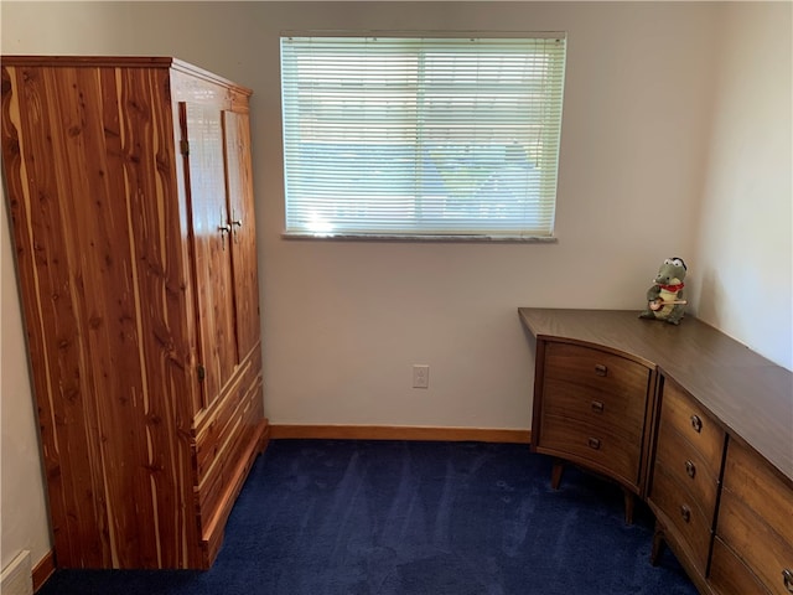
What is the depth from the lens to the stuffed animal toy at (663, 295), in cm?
256.1
